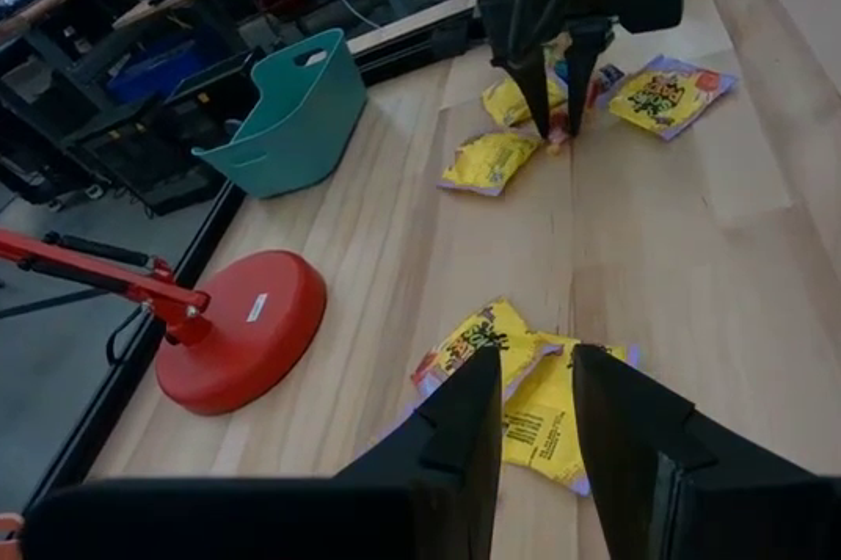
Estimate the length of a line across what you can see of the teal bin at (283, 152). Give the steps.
Physical size ≈ 19.5 cm
Edges: (242, 187), (346, 47)
Size in pixels = √((346 − 242)² + (187 − 47)²) = 174 px
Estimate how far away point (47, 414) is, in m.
2.04
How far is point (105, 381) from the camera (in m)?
0.43
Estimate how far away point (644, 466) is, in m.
0.07
